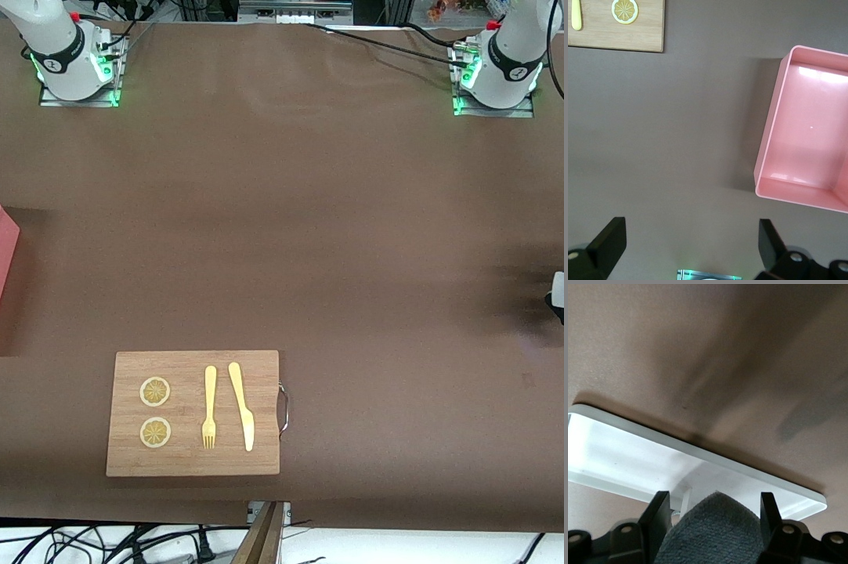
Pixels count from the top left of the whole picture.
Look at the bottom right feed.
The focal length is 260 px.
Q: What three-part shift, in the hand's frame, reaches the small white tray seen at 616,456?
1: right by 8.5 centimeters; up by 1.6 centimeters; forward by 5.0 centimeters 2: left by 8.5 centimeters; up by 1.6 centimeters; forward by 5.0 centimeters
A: 2
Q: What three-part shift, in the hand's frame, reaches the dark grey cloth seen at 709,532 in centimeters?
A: left by 0.3 centimeters; down by 1.4 centimeters; back by 0.8 centimeters
